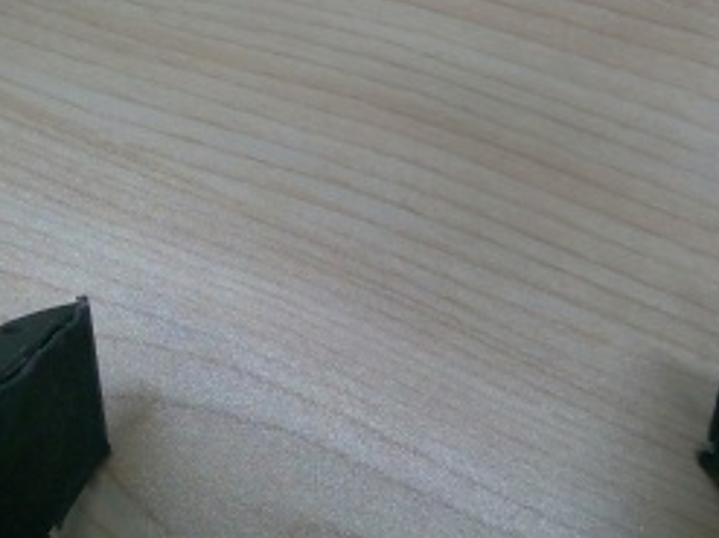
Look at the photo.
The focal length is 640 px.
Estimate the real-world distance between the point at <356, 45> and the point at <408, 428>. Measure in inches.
3.2 in.
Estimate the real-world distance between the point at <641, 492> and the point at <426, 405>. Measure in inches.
1.4 in.
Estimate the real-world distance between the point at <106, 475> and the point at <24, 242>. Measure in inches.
1.8 in.
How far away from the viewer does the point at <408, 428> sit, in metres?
0.098 m.
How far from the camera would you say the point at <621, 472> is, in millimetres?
96 mm.
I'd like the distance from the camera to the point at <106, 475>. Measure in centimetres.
9.4 cm.
